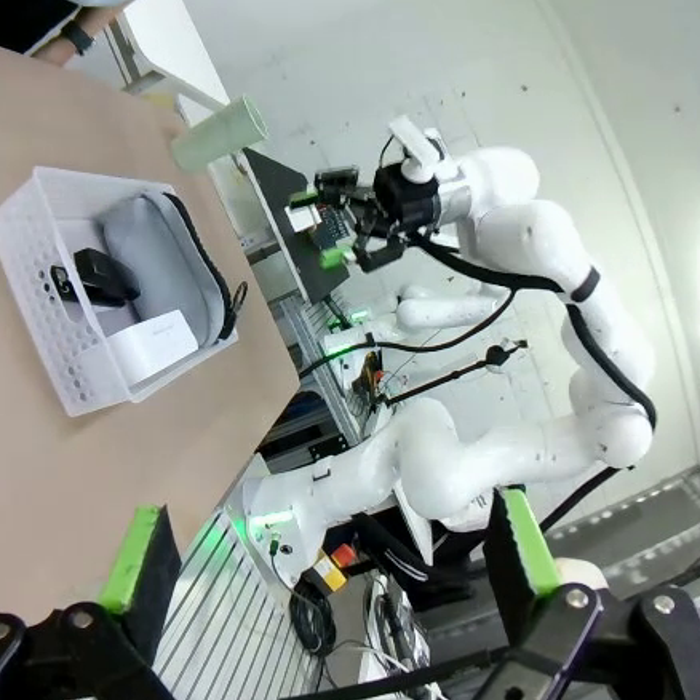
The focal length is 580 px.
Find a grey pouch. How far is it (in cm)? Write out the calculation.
Position in the image: (151, 237)
Endpoints: (119, 205), (222, 338)
Apparent size = √((222 − 119)² + (338 − 205)²) = 168 px
Real size ≈ 19.3 cm
Depth = focal length × real size / apparent size = 580 × 19.3 / 168 = 66.6 cm
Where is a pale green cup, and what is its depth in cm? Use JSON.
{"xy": [235, 127], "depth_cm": 95.3}
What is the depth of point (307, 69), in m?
3.292
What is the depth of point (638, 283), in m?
3.057
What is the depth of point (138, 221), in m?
0.633
